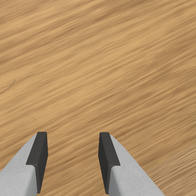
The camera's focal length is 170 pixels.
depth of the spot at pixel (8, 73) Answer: 11.4 centimeters
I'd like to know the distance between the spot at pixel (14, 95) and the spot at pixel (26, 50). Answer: 3.6 centimeters
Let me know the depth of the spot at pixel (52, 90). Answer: 13.1 centimeters
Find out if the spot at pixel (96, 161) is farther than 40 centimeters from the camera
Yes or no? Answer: no
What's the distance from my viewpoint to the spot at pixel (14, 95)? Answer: 12.0 centimeters
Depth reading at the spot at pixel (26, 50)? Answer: 11.5 centimeters
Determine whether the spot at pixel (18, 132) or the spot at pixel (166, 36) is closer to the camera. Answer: the spot at pixel (18, 132)
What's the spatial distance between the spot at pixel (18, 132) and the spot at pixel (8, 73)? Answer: 5.0 centimeters
